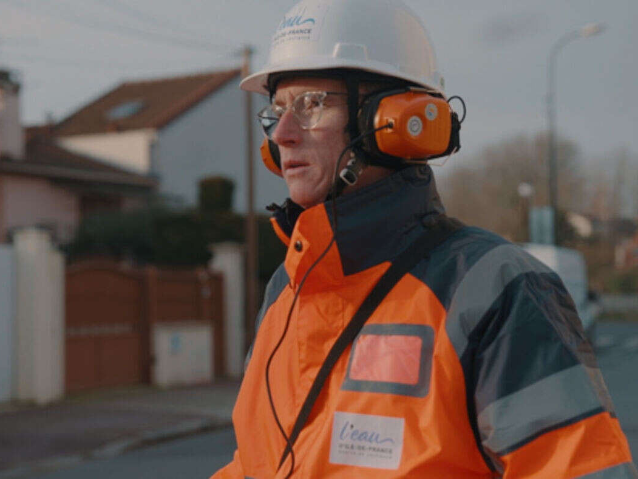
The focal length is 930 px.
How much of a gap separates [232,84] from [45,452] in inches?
1002

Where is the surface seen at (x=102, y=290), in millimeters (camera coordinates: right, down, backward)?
(-3532, 838, -15166)

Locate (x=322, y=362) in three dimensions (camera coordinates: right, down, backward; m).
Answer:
(0.01, 0.23, -1.75)

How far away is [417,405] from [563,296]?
1.02ft

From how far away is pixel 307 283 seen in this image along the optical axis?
178cm

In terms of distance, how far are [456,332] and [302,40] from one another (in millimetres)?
751

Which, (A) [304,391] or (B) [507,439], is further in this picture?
(A) [304,391]

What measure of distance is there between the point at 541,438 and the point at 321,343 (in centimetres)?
47

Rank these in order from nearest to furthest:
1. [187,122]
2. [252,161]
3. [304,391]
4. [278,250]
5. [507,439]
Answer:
1. [507,439]
2. [304,391]
3. [252,161]
4. [278,250]
5. [187,122]

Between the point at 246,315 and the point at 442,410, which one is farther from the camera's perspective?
the point at 246,315

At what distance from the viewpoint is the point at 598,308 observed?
1920 inches

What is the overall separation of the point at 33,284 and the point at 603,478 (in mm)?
13042

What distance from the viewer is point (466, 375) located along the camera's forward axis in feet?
5.02

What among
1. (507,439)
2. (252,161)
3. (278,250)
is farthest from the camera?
(278,250)

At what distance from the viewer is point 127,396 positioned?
1477 cm

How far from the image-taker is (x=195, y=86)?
34.0m

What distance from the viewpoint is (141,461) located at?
967 centimetres

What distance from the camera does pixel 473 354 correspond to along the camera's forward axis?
60.3 inches

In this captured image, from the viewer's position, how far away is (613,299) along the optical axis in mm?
54824

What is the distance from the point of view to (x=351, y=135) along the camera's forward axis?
6.32 feet

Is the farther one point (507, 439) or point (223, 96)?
point (223, 96)

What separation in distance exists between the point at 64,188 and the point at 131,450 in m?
18.2

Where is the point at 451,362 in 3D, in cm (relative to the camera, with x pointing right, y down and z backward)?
(22, 20, -153)
